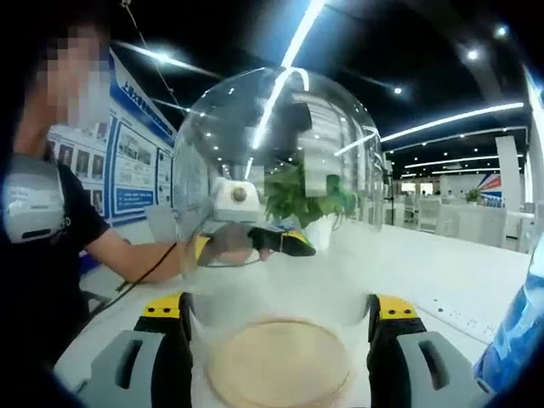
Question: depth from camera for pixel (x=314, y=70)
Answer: ~2.06 m

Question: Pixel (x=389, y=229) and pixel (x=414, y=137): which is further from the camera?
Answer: pixel (x=414, y=137)

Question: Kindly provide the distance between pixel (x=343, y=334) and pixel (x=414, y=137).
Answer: ~4.67 m

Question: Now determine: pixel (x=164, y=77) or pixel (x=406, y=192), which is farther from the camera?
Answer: pixel (x=406, y=192)

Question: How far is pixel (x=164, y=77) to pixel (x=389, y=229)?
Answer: ~3.52 m

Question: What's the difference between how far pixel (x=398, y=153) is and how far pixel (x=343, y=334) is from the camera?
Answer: ~3.89 m

